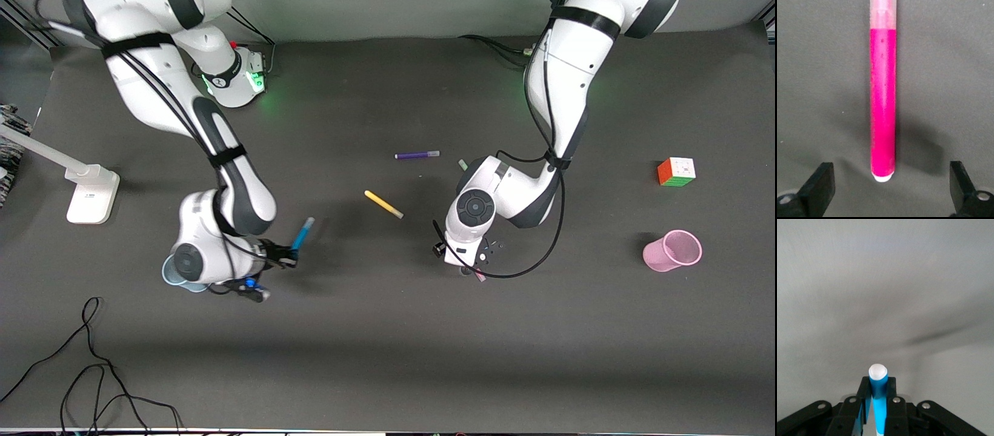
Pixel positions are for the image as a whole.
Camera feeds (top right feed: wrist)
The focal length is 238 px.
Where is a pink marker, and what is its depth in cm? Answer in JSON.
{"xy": [883, 100], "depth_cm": 14.7}
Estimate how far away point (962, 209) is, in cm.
9.8
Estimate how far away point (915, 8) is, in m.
0.144
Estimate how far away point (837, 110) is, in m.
0.163
